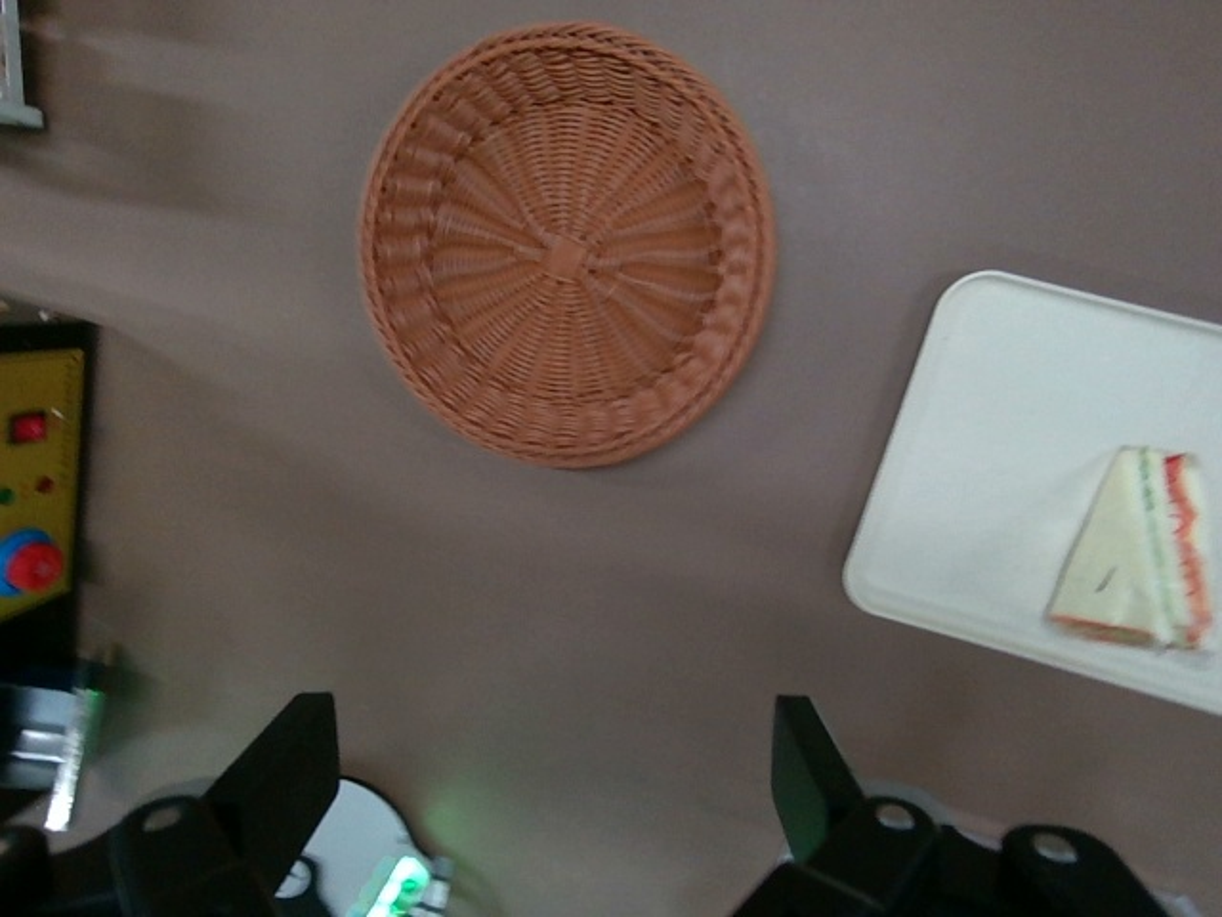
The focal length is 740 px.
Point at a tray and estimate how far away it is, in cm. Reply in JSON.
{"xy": [993, 459], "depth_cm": 54.0}
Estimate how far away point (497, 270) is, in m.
0.556
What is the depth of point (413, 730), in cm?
67.7
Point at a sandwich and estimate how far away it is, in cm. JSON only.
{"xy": [1137, 554], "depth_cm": 53.7}
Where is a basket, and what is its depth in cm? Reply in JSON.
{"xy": [568, 245], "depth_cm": 54.2}
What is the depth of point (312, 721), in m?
0.135
